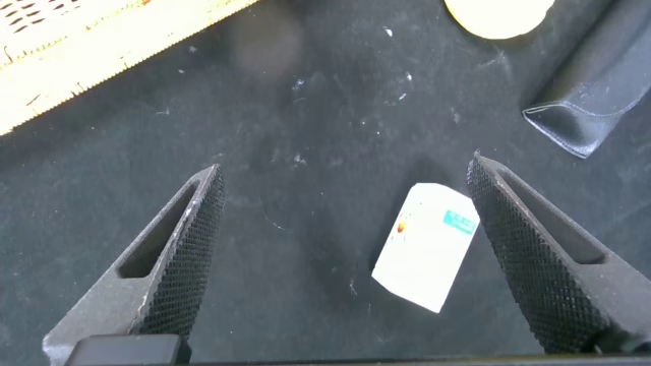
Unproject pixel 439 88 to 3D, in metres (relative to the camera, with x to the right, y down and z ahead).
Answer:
(0.095, -0.073, 0.257)

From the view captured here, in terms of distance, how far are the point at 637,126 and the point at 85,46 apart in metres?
0.422

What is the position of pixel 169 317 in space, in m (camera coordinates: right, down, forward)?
(-0.035, 0.032, 0.077)

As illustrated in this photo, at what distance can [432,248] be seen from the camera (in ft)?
0.710

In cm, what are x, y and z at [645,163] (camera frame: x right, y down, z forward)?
(28.7, -1.6, 28.6)

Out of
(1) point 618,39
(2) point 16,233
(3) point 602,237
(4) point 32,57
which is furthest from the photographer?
(3) point 602,237

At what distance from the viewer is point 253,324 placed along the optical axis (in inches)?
9.46

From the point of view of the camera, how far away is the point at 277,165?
0.790ft

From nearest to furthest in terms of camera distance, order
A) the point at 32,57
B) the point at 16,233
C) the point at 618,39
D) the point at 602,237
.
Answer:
the point at 32,57 → the point at 16,233 → the point at 618,39 → the point at 602,237

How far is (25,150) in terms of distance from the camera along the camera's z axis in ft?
0.714

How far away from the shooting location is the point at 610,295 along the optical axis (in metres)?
0.068

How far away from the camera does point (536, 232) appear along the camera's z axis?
0.084 meters

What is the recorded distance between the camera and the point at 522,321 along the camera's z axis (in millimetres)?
269

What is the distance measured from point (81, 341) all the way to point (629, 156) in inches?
15.33

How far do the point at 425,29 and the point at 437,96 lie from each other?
0.172 ft

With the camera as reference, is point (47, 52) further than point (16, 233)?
No

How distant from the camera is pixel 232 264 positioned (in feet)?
0.779

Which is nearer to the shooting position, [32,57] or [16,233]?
[32,57]

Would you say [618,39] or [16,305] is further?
[618,39]

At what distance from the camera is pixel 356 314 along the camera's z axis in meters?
0.251

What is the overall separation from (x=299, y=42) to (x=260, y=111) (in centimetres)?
5.9

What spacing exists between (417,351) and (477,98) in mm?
206

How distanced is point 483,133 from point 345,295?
168 mm
